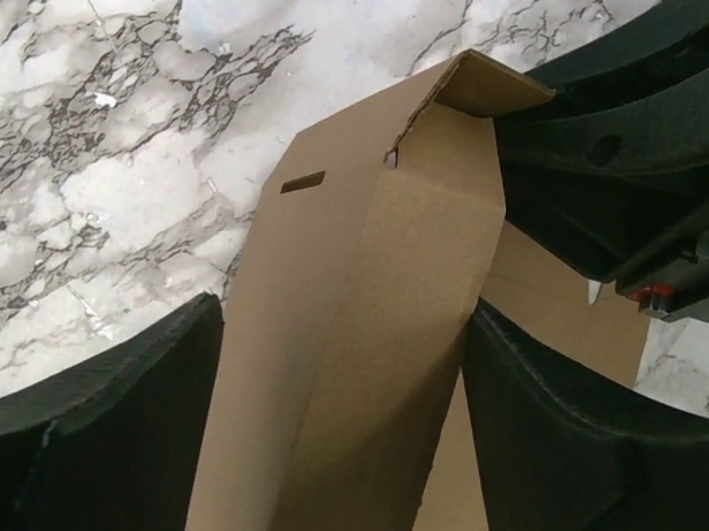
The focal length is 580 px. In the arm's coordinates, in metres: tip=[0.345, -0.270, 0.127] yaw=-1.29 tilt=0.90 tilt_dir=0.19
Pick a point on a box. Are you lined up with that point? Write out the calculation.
Box: pixel (378, 219)
Where the gripper would land, going straight down: (337, 306)
Offset right in the image ≈ 0.007 m
Offset up in the image ≈ 0.021 m
Image right, in the arm's axes = (cos(yaw), sin(yaw)) = (cos(-1.29), sin(-1.29)) = (0.277, -0.961)
Image up, in the arm's axes = (-sin(yaw), cos(yaw)) = (0.961, 0.277)
Move = offset right * image right + offset up * image up = 0.007 * (0.277, -0.961) + 0.021 * (0.961, 0.277) = (0.022, -0.001) m
New position = tip + move = (0.345, -0.270) + (0.022, -0.001) = (0.367, -0.271) m
Distance to move = sqrt(0.022^2 + (-0.001)^2) = 0.022 m
Lined up (within 0.02 m)? 0.022 >= 0.02, so no
